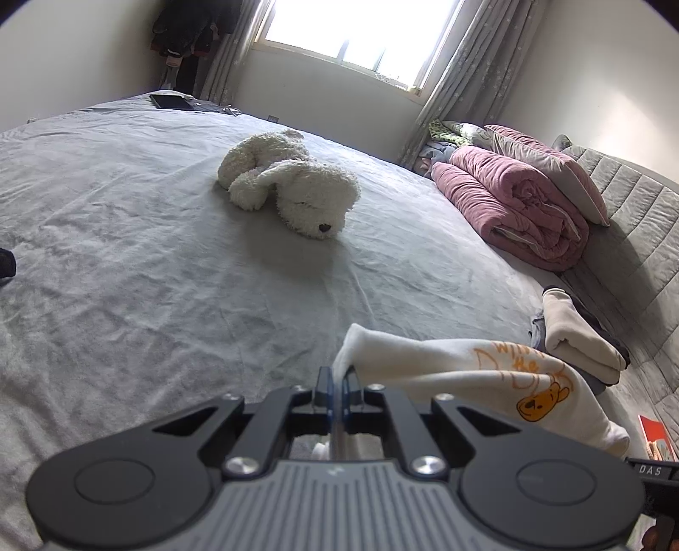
> How much extra distance from the camera does the spot at column 402, row 35 have compared with the spot at column 234, row 457?
It's 1.841m deeper.
> between the spot at column 320, row 159 and the spot at column 148, row 381 which is further from camera
The spot at column 320, row 159 is deeper.
> Which is nearer to the camera, would you say: the spot at column 180, row 405 or the spot at column 444, row 58?
Pretty sure it's the spot at column 180, row 405.
